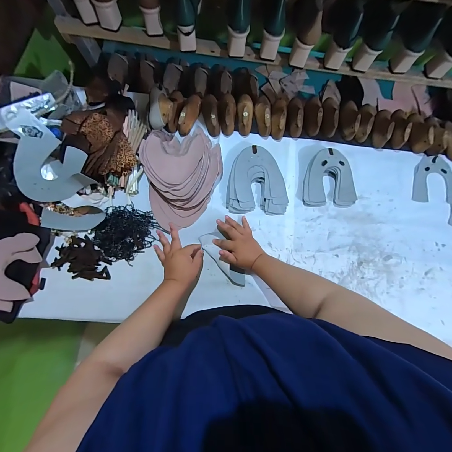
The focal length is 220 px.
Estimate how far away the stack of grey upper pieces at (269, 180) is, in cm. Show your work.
Endpoints: (252, 145), (252, 210)
Real span ≈ 19.7 cm
Apparent span = 210 − 145 = 65 px
Depth = focal length × real span ÷ apparent span = 220 × 19.7 ÷ 65 = 66.7 cm
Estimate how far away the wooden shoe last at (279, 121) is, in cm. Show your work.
Endpoints: (279, 97), (278, 140)
Real span ≈ 13.4 cm
Apparent span = √((279 − 278)² + (140 − 97)²) = 43 px
Depth = focal length × real span ÷ apparent span = 220 × 13.4 ÷ 43 = 68.6 cm
